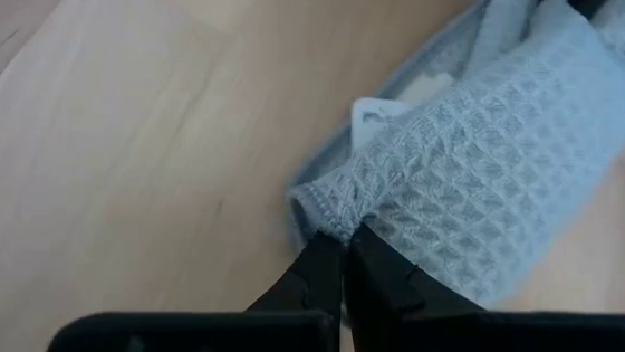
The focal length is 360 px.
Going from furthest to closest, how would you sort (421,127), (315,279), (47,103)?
1. (421,127)
2. (47,103)
3. (315,279)

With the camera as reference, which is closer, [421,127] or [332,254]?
[332,254]

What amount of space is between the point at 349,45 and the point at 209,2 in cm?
4.9

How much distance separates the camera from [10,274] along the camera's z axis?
8.3 centimetres

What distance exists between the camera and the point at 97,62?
0.10 meters

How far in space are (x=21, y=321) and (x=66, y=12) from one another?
80mm

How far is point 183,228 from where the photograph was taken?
0.325 feet

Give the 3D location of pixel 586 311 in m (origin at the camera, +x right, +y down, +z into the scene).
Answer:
(0.113, 0.056, 0.150)

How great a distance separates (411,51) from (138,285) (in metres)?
0.12

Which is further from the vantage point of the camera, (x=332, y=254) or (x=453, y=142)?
(x=453, y=142)

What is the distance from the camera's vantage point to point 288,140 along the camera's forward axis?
0.11 meters

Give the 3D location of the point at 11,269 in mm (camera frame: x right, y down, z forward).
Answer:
(-72, 22, 84)

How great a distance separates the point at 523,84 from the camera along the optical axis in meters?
0.13

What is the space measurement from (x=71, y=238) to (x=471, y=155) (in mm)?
117

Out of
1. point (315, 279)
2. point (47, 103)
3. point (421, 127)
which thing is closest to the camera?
point (315, 279)

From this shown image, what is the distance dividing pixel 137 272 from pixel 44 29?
0.227 feet

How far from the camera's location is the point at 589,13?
147mm

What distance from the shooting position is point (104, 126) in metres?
0.10

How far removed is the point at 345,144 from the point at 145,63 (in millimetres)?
65

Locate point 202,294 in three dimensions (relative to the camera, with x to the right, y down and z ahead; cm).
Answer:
(-3.0, 3.3, 9.8)

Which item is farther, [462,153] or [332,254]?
[462,153]

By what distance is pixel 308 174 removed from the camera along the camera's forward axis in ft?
0.38

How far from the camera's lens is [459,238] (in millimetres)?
112
